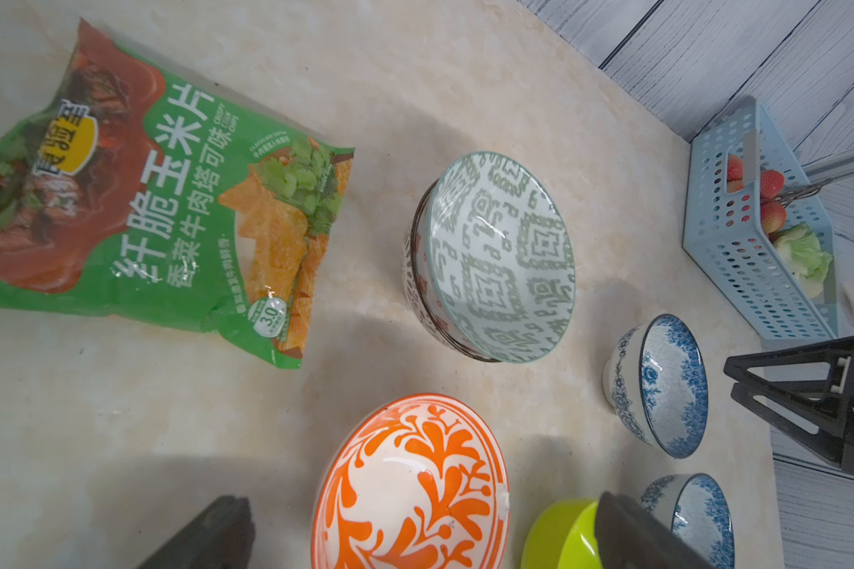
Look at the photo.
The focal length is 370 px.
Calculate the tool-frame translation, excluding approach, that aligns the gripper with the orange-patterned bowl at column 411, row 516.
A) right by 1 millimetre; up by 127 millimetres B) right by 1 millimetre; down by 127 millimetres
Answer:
B
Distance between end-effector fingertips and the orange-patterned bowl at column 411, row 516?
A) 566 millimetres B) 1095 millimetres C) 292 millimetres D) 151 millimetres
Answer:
D
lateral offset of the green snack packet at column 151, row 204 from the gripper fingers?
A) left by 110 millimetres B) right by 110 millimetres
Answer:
A
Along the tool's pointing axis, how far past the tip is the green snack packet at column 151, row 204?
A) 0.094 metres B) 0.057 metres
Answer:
A
